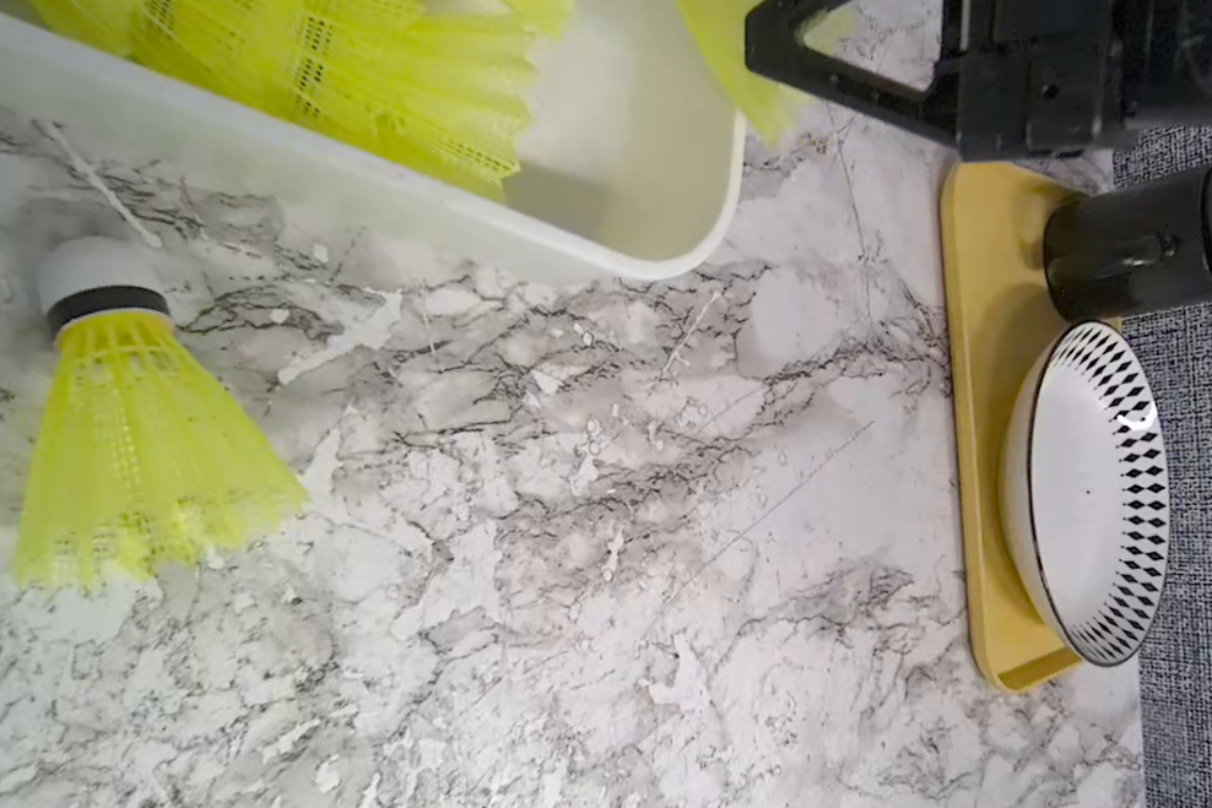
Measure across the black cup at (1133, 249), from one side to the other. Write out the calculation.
True span ≈ 7.6 cm
Opposite edges: (1120, 191), (1149, 312)
Apparent span = sqrt((1149 - 1120)^2 + (312 - 191)^2) = 124 px
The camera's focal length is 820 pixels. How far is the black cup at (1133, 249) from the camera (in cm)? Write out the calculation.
Depth = focal length * true span / apparent span = 820 * 7.6 / 124 = 50.3 cm
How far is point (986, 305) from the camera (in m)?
0.512
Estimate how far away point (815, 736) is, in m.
0.395
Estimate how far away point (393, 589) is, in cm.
26.7
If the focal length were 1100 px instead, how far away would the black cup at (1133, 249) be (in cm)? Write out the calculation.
Depth = focal length * true span / apparent span = 1100 * 7.6 / 124 = 67.4 cm
